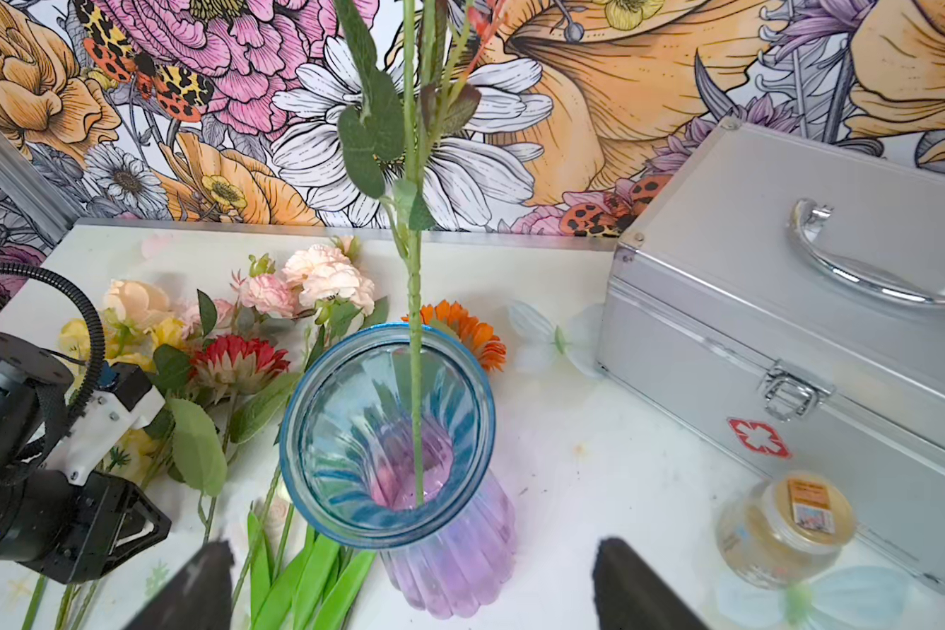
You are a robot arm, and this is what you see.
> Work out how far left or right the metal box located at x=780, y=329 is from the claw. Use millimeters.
Right 211 mm.
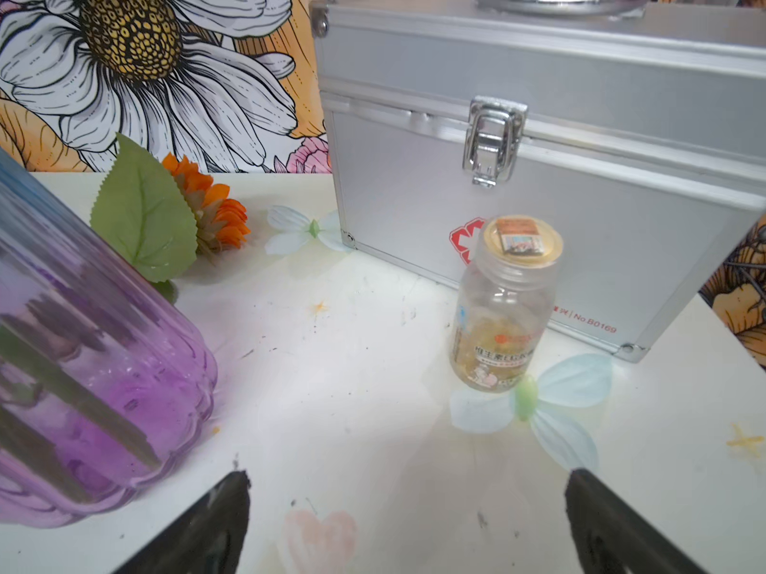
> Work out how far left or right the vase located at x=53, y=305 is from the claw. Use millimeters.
Left 129 mm.
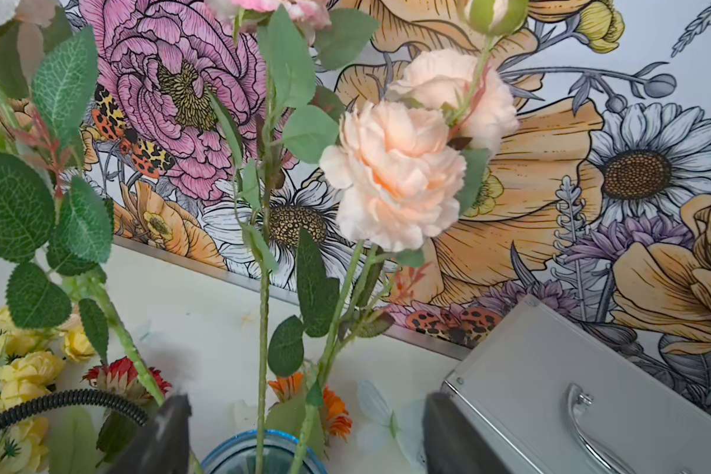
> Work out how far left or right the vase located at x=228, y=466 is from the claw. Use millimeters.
Left 55 mm.
